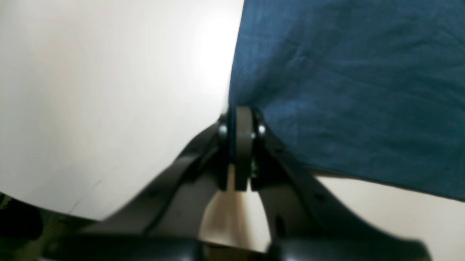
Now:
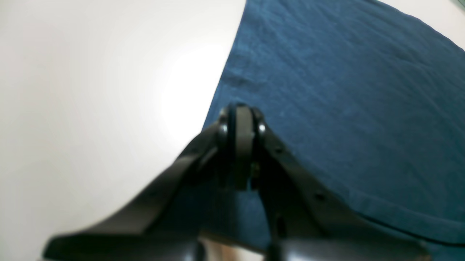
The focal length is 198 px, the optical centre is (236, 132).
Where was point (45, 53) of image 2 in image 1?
out of view
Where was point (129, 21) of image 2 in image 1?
out of view
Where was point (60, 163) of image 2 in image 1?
[128, 22]
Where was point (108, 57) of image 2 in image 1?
out of view
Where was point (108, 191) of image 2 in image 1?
[170, 39]
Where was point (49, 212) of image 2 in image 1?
[128, 56]
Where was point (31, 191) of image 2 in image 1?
[111, 43]
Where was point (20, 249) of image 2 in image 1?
[113, 82]
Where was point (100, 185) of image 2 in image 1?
[163, 36]
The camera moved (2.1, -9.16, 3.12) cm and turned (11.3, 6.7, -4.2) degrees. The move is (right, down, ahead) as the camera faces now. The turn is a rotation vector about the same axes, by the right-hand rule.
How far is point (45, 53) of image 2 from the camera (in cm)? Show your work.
In image 1: out of view, so can't triangulate
Depth ≈ 17.4 cm
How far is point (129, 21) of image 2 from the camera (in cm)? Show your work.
In image 1: out of view, so can't triangulate
Depth ≈ 20.0 cm
